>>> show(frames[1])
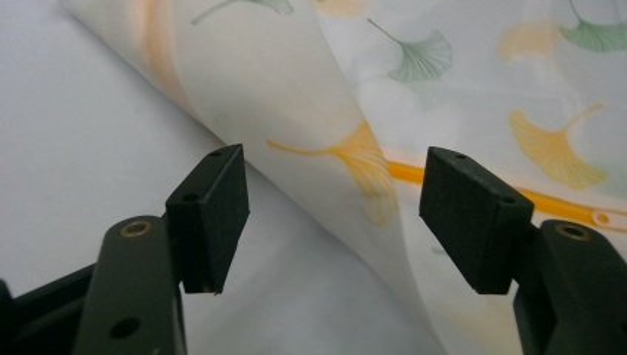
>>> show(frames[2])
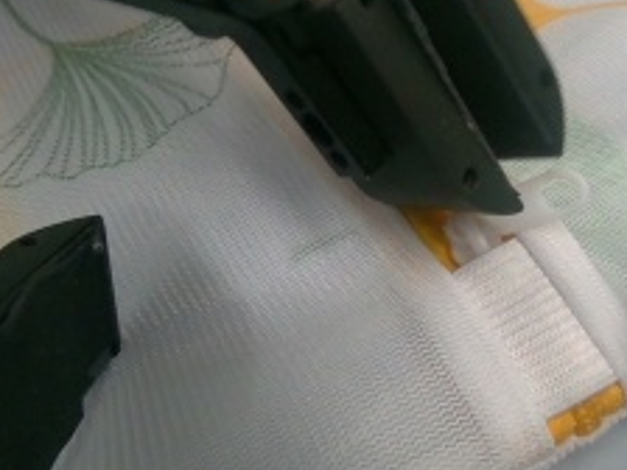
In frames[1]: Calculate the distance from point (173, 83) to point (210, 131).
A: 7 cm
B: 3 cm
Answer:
B
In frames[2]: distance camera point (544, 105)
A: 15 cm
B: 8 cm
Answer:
B
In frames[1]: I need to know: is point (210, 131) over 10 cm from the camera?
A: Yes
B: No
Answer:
A
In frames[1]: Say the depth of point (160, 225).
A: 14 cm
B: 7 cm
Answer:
B
